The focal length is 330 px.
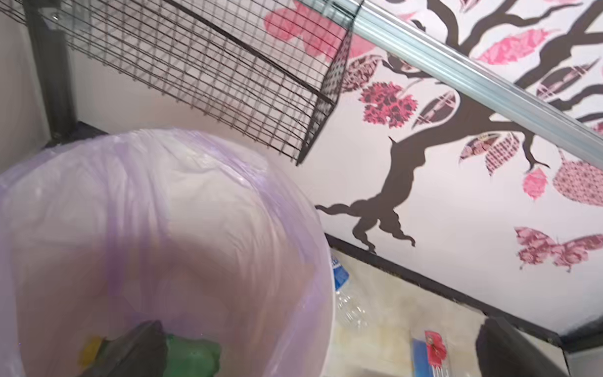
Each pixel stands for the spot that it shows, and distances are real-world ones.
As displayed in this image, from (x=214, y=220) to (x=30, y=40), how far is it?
36.9 centimetres

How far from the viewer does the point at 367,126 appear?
0.52 m

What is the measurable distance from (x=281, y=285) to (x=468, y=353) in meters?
0.51

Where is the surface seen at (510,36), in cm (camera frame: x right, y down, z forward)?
(25.1, -16.9, 36.7)

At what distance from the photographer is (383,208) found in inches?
25.88

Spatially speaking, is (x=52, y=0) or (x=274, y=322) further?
(x=52, y=0)

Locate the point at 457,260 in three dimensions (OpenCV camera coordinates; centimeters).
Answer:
(34.5, 14.5, 73.1)

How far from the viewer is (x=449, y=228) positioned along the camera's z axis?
665mm

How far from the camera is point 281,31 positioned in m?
0.43

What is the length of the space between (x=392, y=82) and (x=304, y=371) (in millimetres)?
351

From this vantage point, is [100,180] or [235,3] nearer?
[100,180]

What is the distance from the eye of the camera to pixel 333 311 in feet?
0.95

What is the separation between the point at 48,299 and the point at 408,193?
53.1cm

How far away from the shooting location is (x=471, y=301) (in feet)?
2.56

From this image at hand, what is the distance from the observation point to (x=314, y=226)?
0.32 m

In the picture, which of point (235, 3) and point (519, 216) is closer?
point (235, 3)

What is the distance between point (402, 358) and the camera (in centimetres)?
62.8

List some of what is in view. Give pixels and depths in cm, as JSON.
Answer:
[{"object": "green bottle", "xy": [193, 364], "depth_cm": 49.1}]
